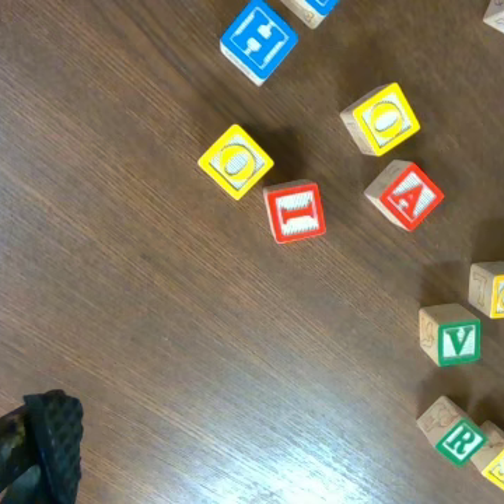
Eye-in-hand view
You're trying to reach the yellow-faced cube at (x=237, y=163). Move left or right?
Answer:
The answer is left.
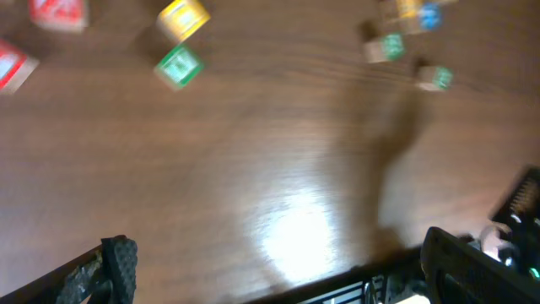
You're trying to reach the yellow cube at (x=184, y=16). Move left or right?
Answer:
The answer is left.
